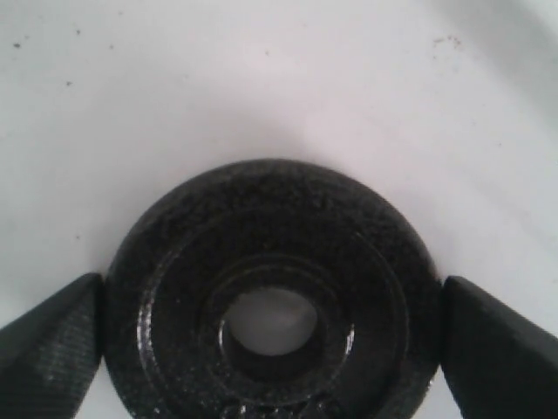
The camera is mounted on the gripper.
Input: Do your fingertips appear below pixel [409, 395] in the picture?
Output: nope
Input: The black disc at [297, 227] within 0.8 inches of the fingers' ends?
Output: nope
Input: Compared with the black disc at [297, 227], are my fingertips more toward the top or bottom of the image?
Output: bottom
